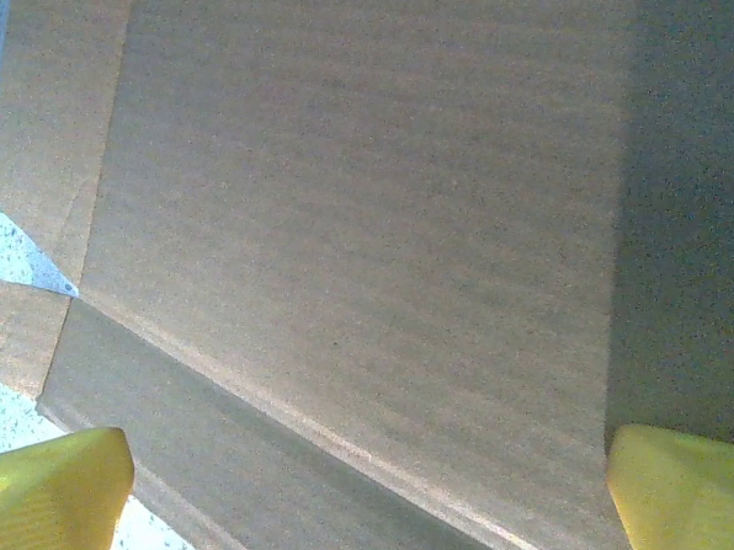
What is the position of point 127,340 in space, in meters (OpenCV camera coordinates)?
(-0.086, 0.023, 0.170)

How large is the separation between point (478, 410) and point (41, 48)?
219mm

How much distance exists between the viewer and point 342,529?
127 mm

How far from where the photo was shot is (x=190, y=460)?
15.4 centimetres

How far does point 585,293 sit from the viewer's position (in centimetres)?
9.8

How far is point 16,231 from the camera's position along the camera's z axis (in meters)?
0.206

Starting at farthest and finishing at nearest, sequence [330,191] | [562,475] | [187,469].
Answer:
[187,469] → [330,191] → [562,475]

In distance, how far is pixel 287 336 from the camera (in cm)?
13.4

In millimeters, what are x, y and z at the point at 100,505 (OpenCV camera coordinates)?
(-47, 41, 84)

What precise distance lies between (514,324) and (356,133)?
6.1 cm

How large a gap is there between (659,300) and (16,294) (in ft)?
0.773

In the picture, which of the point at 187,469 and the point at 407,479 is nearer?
the point at 407,479

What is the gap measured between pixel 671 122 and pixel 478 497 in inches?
3.44

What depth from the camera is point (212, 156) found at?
0.484 feet

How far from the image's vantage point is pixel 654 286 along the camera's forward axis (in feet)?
0.301

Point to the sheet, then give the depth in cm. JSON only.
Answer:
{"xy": [360, 219], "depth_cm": 12.2}

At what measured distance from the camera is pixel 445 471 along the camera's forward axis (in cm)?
11.3

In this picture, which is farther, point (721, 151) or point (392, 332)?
point (392, 332)
